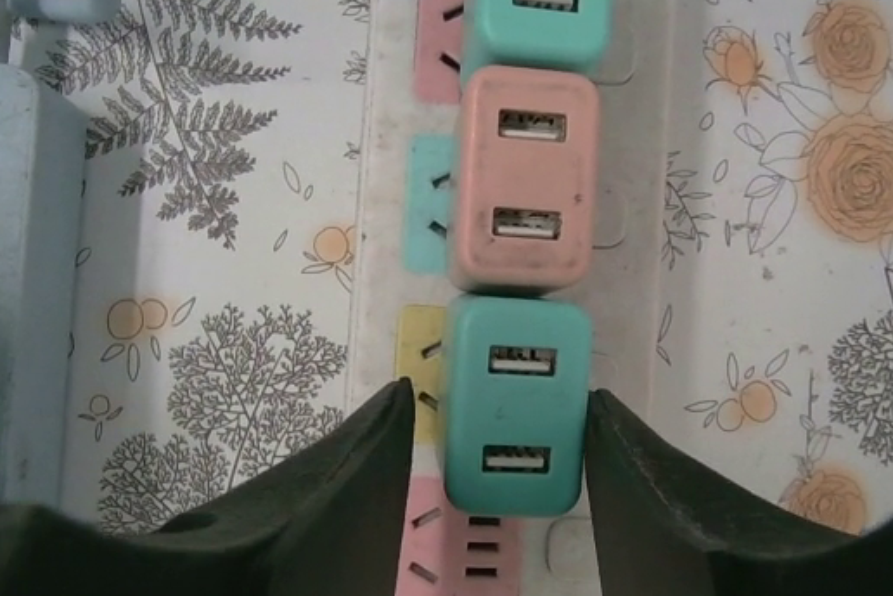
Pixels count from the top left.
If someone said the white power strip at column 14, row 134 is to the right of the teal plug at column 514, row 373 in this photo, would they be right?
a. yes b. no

b

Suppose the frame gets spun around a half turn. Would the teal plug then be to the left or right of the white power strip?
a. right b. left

b

